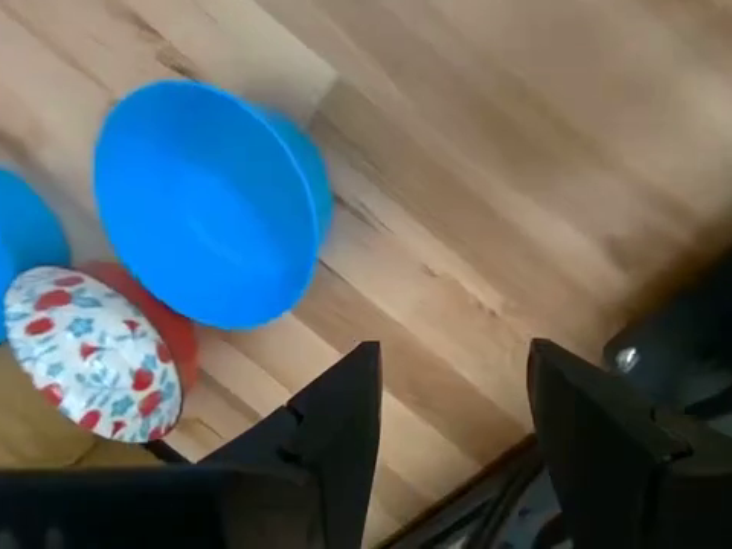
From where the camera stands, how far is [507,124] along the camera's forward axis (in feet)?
0.704

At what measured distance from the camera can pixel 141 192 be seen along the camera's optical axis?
0.873 ft

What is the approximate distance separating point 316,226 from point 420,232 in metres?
0.057

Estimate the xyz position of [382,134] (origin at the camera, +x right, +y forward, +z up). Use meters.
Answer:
(0.008, 0.238, 0.067)

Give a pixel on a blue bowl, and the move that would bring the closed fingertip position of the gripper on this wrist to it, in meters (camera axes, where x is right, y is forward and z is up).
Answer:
(214, 199), offset (-0.104, 0.175, 0.061)

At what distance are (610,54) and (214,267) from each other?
0.735 feet

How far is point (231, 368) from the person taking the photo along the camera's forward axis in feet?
1.115

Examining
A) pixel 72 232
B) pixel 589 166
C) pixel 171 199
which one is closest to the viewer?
pixel 589 166

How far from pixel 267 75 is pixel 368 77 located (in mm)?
53

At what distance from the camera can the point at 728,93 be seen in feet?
0.589

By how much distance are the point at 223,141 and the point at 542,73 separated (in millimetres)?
158

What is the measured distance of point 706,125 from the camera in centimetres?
18.6

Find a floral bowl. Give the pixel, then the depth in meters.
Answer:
(90, 354), 0.279 meters

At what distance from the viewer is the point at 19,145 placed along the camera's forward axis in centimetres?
32.6

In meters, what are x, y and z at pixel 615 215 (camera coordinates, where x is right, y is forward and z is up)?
(0.112, 0.213, 0.026)

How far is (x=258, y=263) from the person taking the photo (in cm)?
28.3

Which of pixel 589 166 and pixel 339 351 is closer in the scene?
pixel 589 166

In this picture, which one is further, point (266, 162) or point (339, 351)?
point (339, 351)

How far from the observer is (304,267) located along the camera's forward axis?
243mm
